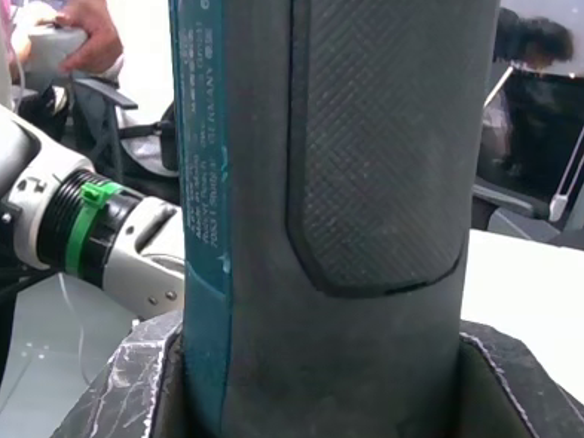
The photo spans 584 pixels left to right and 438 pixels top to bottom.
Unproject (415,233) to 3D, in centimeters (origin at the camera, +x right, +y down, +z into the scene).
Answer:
(1.4, 0.2, 6.5)

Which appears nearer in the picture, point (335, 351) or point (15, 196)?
point (335, 351)

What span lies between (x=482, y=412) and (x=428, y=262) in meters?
0.022

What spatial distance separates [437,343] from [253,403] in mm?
24

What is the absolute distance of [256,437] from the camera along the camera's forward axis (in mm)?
71

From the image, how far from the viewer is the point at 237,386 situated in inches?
2.76

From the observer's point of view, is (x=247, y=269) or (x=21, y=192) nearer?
(x=247, y=269)

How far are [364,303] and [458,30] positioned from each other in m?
0.031

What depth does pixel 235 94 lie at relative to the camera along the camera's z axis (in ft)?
0.202

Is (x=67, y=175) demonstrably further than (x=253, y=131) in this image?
Yes

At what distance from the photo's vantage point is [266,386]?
0.225 ft

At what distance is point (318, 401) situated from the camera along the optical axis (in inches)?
2.70

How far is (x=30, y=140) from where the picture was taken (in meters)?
0.296

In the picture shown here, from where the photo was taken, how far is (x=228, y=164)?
0.064m

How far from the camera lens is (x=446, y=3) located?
62 mm

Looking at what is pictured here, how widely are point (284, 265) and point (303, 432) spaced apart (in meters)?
0.022

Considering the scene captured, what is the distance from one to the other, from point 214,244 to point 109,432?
0.024 metres

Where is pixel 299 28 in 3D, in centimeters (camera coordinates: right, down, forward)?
(0.1, -1.8, 5.9)

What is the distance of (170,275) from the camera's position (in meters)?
0.268

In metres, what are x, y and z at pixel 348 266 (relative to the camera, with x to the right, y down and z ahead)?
(0.006, 0.005, 0.064)
